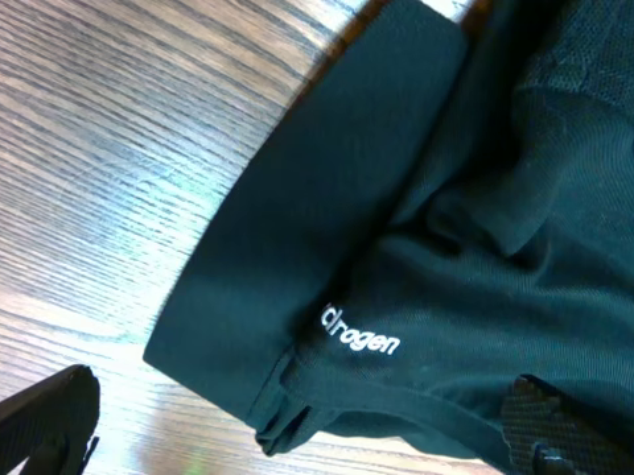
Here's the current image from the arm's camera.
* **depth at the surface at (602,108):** 120 millimetres.
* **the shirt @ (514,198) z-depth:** 135 millimetres.
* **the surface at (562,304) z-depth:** 162 millimetres.
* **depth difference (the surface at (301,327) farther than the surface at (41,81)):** 59 millimetres.
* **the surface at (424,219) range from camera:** 153 millimetres.
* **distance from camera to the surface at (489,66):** 133 millimetres.
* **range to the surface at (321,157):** 151 millimetres.
